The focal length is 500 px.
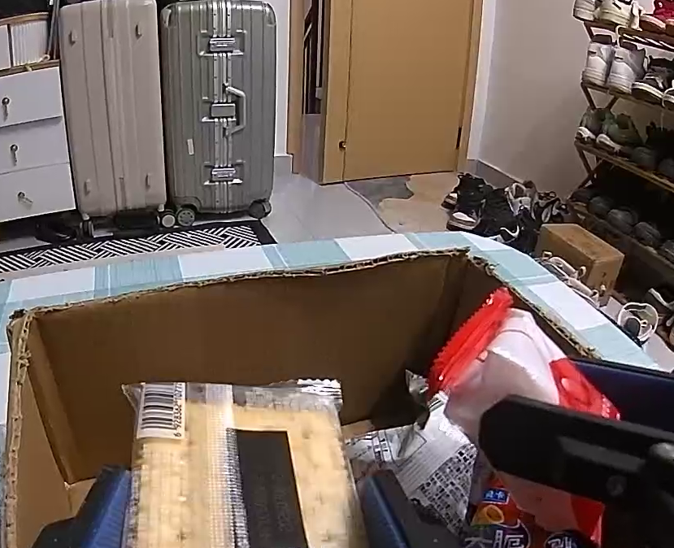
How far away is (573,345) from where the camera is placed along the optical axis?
0.652ft

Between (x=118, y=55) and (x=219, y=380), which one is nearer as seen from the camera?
(x=219, y=380)

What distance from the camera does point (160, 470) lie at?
0.133m

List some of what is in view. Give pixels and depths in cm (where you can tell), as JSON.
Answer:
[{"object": "open cardboard box", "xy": [229, 333], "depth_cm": 21.5}, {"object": "clear cracker pack", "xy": [238, 491]}]

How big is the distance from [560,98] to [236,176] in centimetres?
147.3

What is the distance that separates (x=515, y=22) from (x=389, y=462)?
2.514 metres

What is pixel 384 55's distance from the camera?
2065mm

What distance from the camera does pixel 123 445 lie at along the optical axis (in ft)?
0.708

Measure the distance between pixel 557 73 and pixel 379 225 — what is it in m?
1.139

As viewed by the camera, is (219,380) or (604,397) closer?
(604,397)

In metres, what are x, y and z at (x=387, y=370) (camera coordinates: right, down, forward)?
(0.028, 0.051, 0.268)

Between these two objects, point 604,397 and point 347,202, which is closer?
point 604,397

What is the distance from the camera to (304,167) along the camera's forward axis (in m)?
2.280

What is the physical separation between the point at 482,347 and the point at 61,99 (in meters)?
1.626

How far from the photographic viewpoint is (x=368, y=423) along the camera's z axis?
28.0 centimetres

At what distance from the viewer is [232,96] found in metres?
1.556

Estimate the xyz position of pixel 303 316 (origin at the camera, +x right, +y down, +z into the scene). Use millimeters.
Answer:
(-15, 19, 229)

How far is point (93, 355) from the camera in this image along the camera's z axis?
0.626ft
